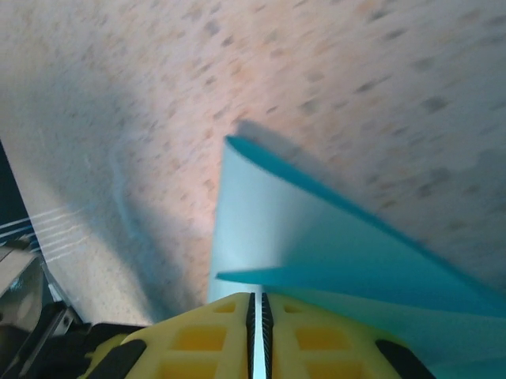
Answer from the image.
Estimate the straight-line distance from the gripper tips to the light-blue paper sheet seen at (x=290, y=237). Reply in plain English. The gap between the jaw tips and the light-blue paper sheet seen at (x=290, y=237) is about 25 millimeters.
